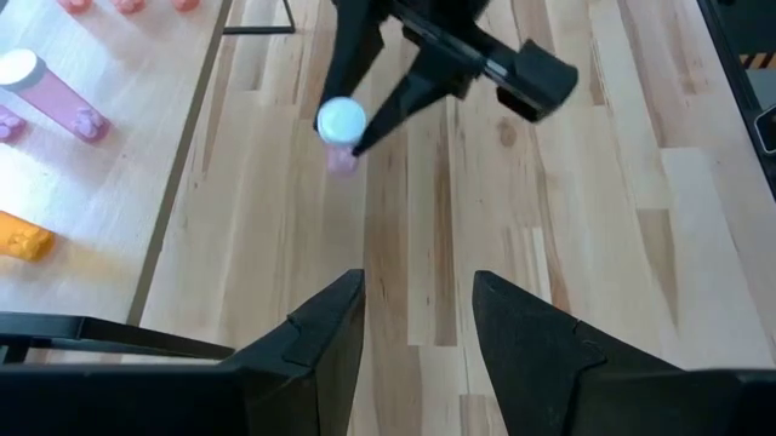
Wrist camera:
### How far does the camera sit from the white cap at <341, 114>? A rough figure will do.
21 cm

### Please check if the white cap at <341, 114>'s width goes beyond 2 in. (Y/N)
N

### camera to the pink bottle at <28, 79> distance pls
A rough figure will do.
23 cm

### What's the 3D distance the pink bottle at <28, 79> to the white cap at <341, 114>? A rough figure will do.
19 cm

